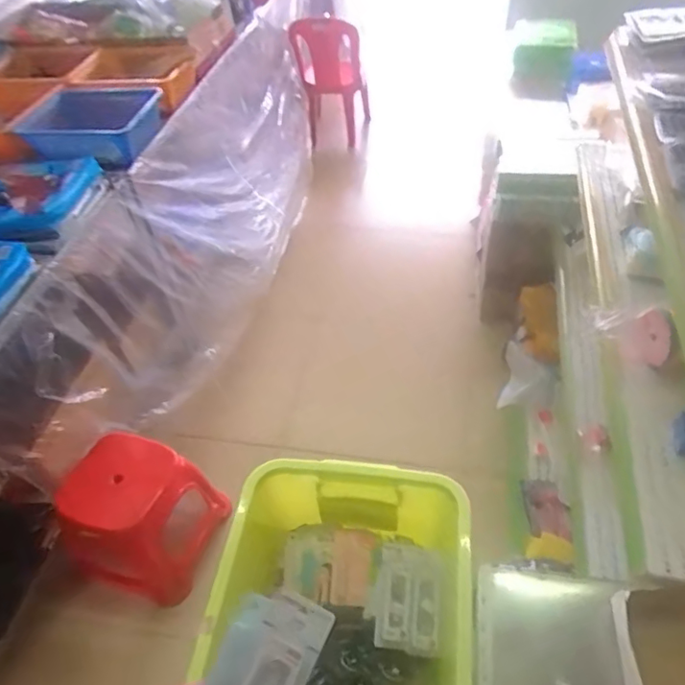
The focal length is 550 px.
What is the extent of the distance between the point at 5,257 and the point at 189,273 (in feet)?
1.920

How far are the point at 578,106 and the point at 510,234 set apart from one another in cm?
89.9

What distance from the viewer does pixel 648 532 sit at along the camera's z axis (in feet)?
2.687

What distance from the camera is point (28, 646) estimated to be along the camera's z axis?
1.436m

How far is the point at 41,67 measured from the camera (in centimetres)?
189.8

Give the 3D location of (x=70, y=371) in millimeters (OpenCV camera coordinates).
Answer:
(-654, 71, 1327)

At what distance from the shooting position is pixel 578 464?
1.211m

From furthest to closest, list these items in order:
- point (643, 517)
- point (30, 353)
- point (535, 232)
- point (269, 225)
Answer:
point (269, 225) → point (535, 232) → point (30, 353) → point (643, 517)

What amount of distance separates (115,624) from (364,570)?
89.1 centimetres

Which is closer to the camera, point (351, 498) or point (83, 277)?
point (351, 498)

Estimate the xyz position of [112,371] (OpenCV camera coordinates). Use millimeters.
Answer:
(-628, 81, 1507)

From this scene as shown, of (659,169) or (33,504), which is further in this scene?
(33,504)

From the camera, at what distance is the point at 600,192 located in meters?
1.468

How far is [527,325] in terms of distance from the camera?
184.9cm

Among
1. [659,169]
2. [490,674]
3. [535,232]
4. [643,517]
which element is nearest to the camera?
[490,674]

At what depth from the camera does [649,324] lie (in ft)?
3.247

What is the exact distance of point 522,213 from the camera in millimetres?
1886

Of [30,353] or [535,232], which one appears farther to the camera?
[535,232]

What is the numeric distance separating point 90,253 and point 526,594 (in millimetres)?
1292

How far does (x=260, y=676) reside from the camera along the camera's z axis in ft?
1.525

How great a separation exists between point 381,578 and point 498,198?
1392mm

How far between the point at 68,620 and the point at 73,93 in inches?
59.58

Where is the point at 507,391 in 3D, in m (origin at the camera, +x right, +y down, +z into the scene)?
(0.522, 0.156, 1.711)
